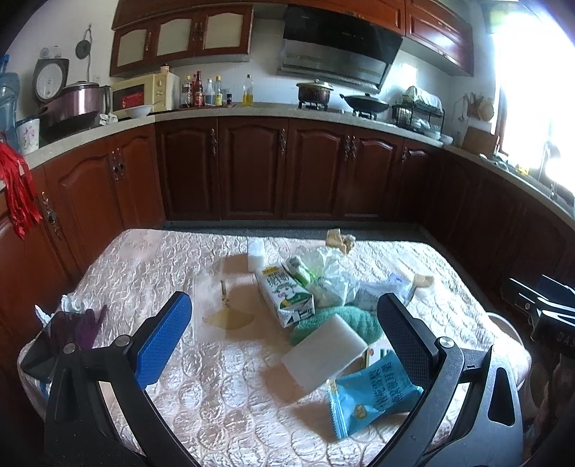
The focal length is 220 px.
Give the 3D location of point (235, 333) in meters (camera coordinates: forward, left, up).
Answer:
(0.287, 0.070, -0.140)

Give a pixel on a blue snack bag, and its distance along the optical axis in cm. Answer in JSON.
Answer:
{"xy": [370, 395], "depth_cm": 17.9}

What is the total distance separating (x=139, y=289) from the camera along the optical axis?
0.323 meters

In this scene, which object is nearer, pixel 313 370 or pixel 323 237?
pixel 313 370

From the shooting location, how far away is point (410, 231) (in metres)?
1.669

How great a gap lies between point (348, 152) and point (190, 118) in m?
0.992

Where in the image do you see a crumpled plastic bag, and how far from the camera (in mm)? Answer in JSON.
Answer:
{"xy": [329, 273], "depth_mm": 339}

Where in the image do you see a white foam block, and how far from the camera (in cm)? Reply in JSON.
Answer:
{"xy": [323, 350], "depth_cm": 22.4}

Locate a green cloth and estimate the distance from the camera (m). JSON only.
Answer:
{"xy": [359, 321], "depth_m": 0.253}

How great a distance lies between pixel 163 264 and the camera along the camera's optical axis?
38.9 centimetres

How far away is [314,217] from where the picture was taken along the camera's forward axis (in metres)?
1.541

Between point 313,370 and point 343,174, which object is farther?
point 343,174

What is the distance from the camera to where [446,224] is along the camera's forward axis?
1.354m

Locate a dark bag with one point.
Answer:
[68, 334]

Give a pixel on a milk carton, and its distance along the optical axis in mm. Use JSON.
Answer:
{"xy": [286, 294], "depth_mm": 288}

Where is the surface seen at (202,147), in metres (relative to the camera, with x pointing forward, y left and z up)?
(1.193, 0.489, 0.524)

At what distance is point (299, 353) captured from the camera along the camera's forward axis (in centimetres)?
23.5

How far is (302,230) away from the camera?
1567mm

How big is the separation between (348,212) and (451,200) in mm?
827

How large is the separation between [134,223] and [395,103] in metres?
2.328

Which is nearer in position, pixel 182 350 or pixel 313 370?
pixel 313 370

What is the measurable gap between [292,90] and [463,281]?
6.398 ft

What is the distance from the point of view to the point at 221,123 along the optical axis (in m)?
1.131
